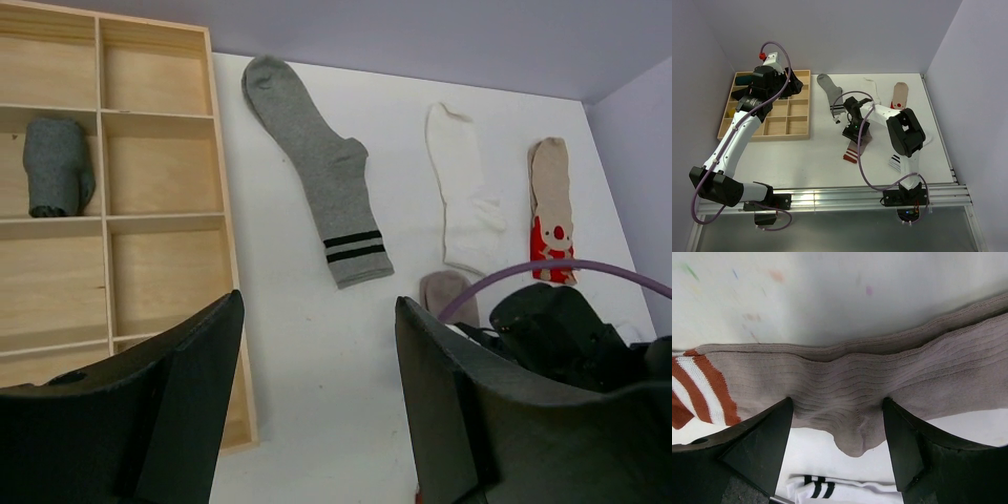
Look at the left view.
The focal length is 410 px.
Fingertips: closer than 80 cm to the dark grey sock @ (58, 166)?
Yes
